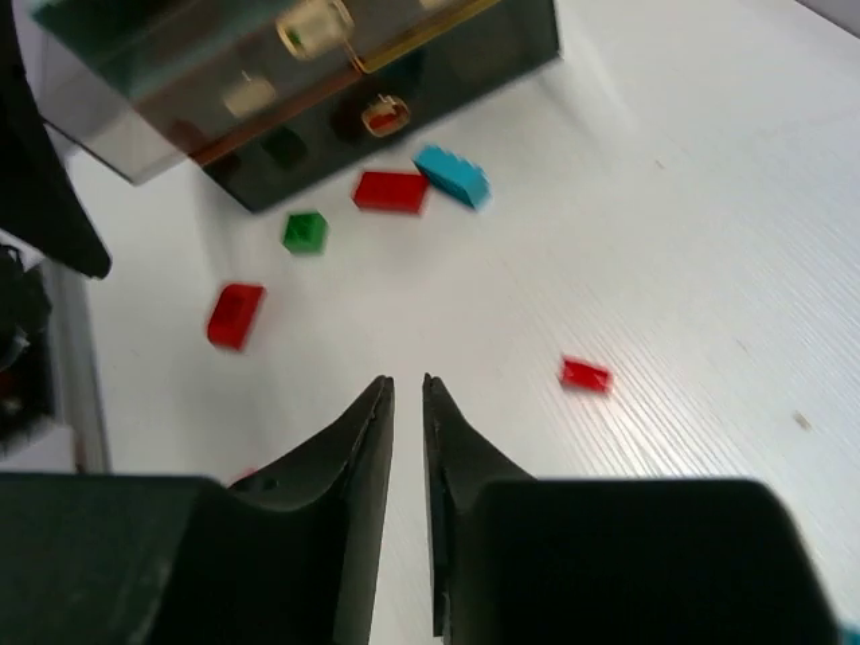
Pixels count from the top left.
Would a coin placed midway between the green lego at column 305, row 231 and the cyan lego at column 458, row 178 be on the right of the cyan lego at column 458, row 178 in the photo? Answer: No
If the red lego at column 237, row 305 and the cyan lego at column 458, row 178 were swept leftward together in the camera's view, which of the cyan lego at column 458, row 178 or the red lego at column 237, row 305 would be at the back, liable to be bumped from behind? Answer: The cyan lego
